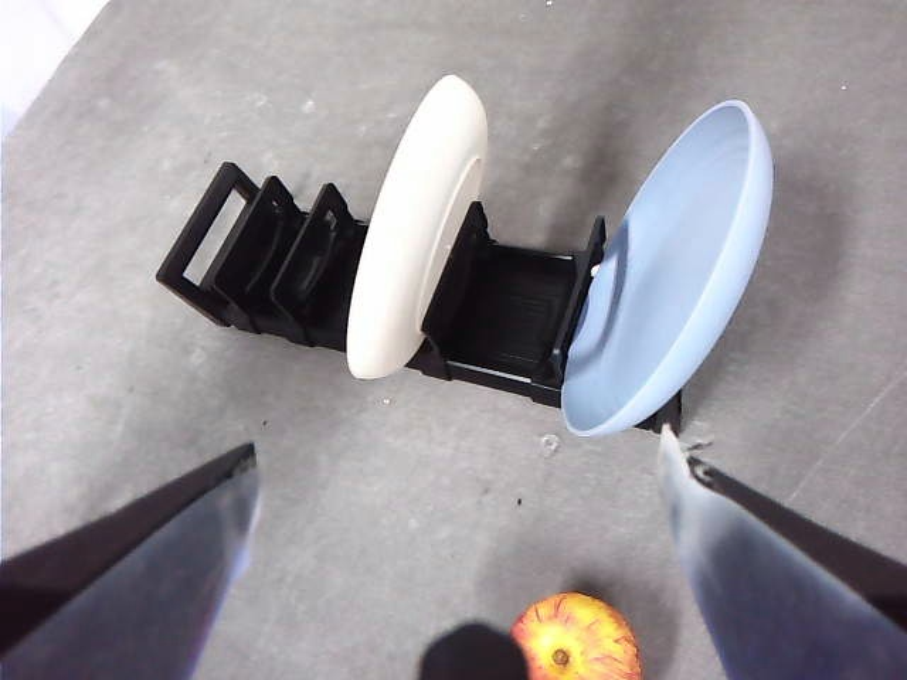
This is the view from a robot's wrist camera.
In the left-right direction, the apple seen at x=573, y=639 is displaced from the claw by 55 mm to the right.
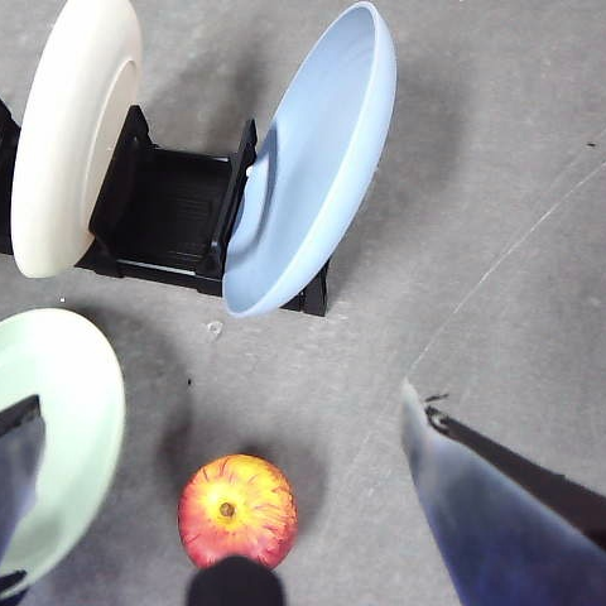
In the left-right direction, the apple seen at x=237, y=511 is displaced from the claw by 7 mm to the right.
